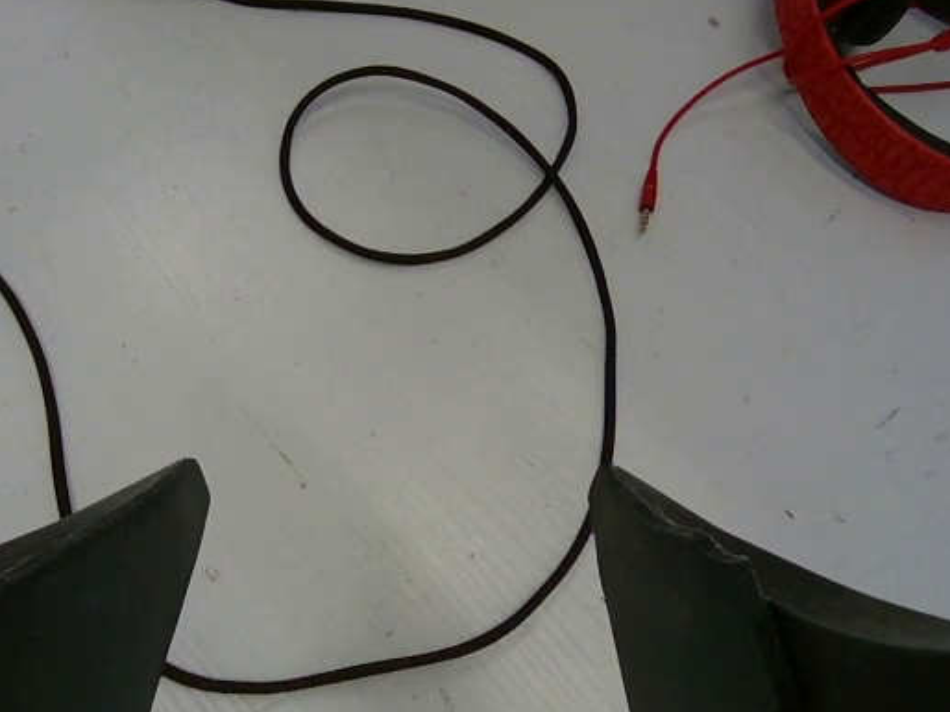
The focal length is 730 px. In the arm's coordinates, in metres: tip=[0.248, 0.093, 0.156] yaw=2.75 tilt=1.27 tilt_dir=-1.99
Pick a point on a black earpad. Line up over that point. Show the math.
Black earpad: pixel (864, 23)
Spot straight below the gripper: (380, 580)
Error right in the picture ≈ 0.225 m
Error up in the picture ≈ 0.260 m
Picture right, in the arm's axes = (cos(yaw), sin(yaw)) = (cos(2.75), sin(2.75)) = (-0.924, 0.382)
Picture up, in the arm's axes = (-sin(yaw), cos(yaw)) = (-0.382, -0.924)
Move = error right × picture right + error up × picture up = 0.225 × (-0.924, 0.382) + 0.260 × (-0.382, -0.924) = (-0.307, -0.154) m
Goal = tip + move = (0.248, 0.093) + (-0.307, -0.154) = (-0.059, -0.061) m
Distance to move = √((-0.307)² + (-0.154)²) = 0.343 m
Lined up already (within 0.02 m)? 0.343 ≥ 0.02, so no
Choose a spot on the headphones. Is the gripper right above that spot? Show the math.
Headphones: pixel (926, 171)
Spot straight below the gripper: (380, 580)
Error right in the picture ≈ 0.246 m
Error up in the picture ≈ 0.183 m
Picture right, in the arm's axes = (cos(yaw), sin(yaw)) = (cos(2.75), sin(2.75)) = (-0.924, 0.382)
Picture up, in the arm's axes = (-sin(yaw), cos(yaw)) = (-0.382, -0.924)
Move = error right × picture right + error up × picture up = 0.246 × (-0.924, 0.382) + 0.183 × (-0.382, -0.924) = (-0.297, -0.075) m
Goal = tip + move = (0.248, 0.093) + (-0.297, -0.075) = (-0.049, 0.018) m
Distance to move = √((-0.297)² + (-0.075)²) = 0.306 m
Lined up (within 0.02 m)? 0.306 ≥ 0.02, so no
